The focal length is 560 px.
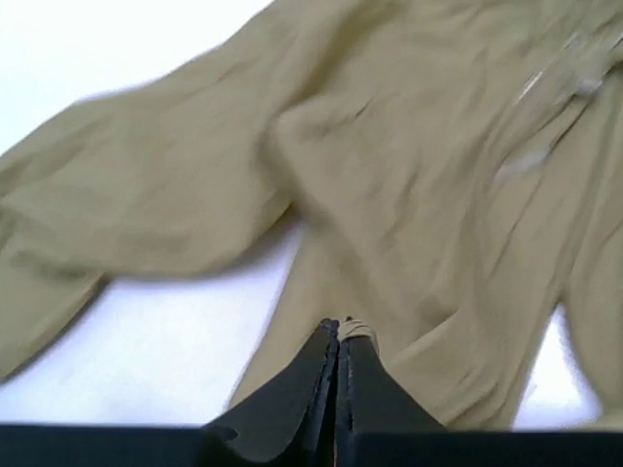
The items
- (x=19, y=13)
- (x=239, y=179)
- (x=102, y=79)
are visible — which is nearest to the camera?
(x=239, y=179)

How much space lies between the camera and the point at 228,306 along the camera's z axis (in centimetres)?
33.4

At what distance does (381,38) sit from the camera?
0.319 metres

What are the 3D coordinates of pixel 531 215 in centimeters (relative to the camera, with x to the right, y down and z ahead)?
(10.9, -0.9, 26.8)

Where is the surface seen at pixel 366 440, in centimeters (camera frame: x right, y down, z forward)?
(0.3, 1.3, 3.4)

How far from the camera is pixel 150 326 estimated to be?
13.74 inches

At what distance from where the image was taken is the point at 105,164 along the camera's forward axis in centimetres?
35.4

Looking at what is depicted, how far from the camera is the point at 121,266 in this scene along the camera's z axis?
0.350m

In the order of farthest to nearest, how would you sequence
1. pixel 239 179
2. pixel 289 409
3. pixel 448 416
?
1. pixel 239 179
2. pixel 448 416
3. pixel 289 409

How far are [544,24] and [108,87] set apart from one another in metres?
0.299

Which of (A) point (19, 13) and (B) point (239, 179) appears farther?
(A) point (19, 13)

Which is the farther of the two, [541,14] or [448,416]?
[541,14]

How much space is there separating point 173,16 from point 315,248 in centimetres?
21.8

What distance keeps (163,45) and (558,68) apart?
0.270 metres

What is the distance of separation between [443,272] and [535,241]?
0.157 feet

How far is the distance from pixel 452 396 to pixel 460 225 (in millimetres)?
88

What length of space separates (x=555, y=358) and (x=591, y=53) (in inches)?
6.36

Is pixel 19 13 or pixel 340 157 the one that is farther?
pixel 19 13

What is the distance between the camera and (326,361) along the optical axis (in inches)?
4.38

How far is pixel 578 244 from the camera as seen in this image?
0.833 feet

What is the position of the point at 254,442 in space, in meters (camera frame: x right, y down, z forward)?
(-0.007, 0.027, 0.071)

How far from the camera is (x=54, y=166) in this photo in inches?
14.54

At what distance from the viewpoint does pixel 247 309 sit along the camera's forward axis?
0.329m
